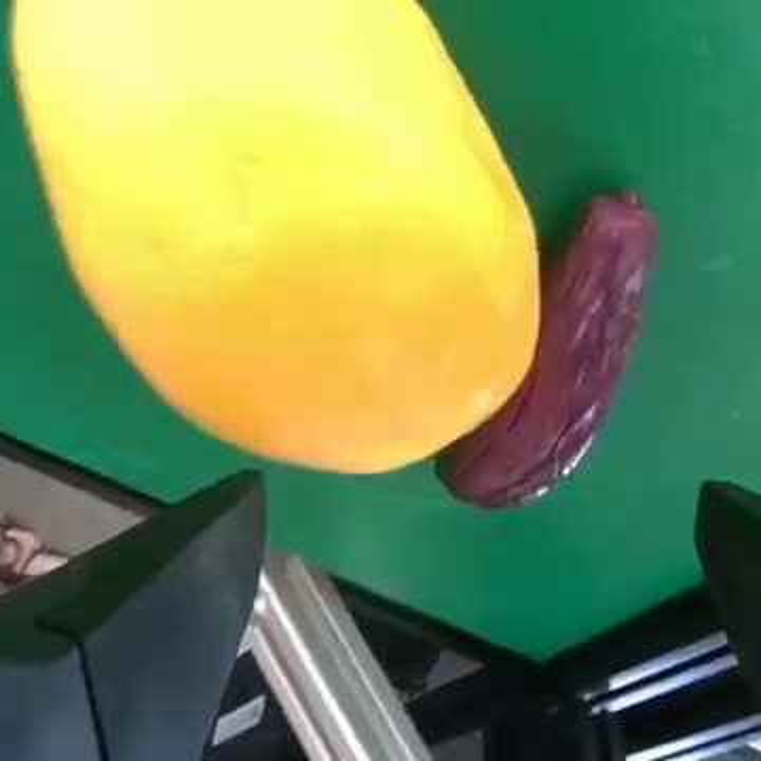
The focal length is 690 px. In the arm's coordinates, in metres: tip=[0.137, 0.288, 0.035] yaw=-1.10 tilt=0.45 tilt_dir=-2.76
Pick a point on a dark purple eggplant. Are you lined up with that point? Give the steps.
Dark purple eggplant: pixel (561, 360)
Where the gripper would land: (491, 467)
Offset right in the picture ≈ 0.010 m
Offset up in the picture ≈ 0.019 m
Picture right, in the arm's axes = (cos(yaw), sin(yaw)) = (cos(-1.10), sin(-1.10)) = (0.454, -0.891)
Picture up, in the arm's axes = (-sin(yaw), cos(yaw)) = (0.891, 0.454)
Move = offset right * picture right + offset up * picture up = 0.010 * (0.454, -0.891) + 0.019 * (0.891, 0.454) = (0.021, 0.000) m
Target = tip + move = (0.137, 0.288) + (0.021, 0.000) = (0.158, 0.288) m
Distance to move = sqrt(0.021^2 + 0.000^2) = 0.021 m
Lined up (within 0.02 m)? 0.021 >= 0.02, so no
